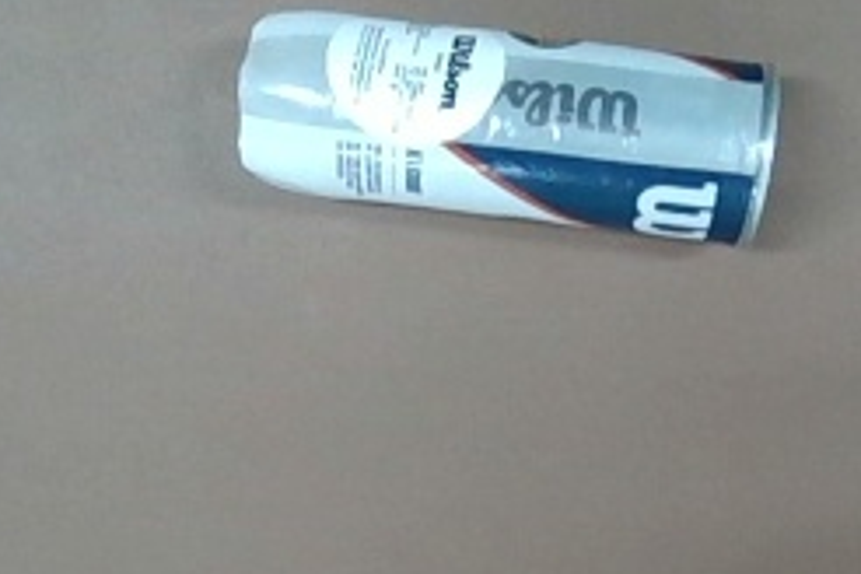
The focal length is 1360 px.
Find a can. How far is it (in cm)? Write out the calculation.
Position in the image: (484, 120)
Endpoints: (238, 92), (773, 157)
Size in the image = √((773 - 238)² + (157 - 92)²) = 539 px
Physical size ≈ 21.1 cm
Depth = focal length · physical size / size in the image = 1360 · 21.1 / 539 = 53.2 cm
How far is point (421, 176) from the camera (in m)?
0.539
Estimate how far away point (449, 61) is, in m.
0.530
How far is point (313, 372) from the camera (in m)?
0.618
